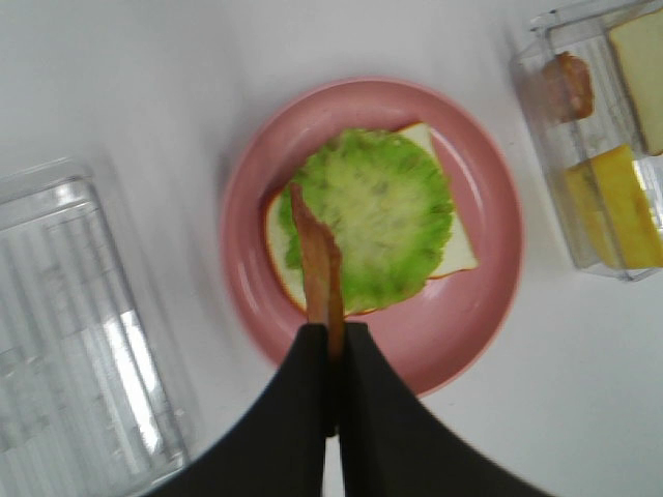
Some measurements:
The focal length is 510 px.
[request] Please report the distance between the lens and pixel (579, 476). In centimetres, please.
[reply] 39.0 cm
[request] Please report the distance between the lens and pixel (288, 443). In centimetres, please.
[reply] 7.1 cm
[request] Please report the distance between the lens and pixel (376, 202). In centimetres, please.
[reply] 33.3 cm
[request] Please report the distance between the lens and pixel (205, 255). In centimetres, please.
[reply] 33.1 cm
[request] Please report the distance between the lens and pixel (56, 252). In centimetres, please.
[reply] 31.0 cm
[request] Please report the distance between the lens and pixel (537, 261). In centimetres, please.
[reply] 39.4 cm
